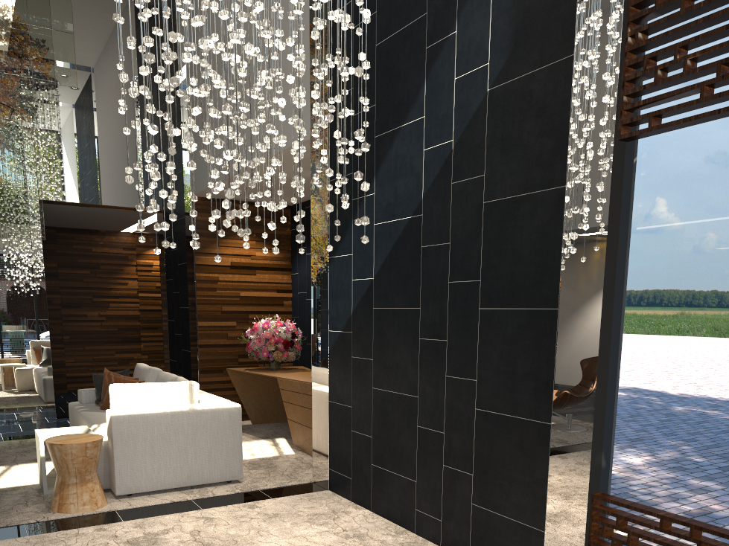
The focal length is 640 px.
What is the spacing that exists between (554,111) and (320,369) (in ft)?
9.04

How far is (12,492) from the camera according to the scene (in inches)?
192

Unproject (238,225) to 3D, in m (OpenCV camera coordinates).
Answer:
(-1.58, -0.57, 8.44)

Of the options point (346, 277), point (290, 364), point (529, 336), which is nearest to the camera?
point (529, 336)

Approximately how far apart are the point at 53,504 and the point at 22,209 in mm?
4272

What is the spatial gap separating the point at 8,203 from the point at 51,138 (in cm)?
145

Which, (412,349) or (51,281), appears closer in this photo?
(412,349)

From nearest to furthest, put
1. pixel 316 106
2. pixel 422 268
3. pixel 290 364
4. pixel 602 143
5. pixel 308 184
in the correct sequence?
pixel 602 143
pixel 316 106
pixel 422 268
pixel 308 184
pixel 290 364

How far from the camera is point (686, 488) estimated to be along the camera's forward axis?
2433 millimetres

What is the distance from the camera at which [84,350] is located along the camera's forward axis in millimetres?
11353

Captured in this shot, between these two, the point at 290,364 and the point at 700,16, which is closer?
the point at 700,16

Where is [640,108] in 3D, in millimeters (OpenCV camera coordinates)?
(1085, -626, 2737)

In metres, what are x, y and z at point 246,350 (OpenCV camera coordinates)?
(-1.42, 0.93, 7.76)

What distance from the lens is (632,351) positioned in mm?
2720

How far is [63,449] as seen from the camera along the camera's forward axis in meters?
4.38

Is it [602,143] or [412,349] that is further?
[412,349]

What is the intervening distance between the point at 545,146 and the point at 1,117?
656cm

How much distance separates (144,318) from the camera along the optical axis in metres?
11.9

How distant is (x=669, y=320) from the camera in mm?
2591

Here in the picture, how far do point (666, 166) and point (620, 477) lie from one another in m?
1.29

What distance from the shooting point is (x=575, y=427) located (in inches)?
116

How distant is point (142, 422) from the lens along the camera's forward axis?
483 cm

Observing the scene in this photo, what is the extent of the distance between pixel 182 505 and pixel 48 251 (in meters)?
7.97
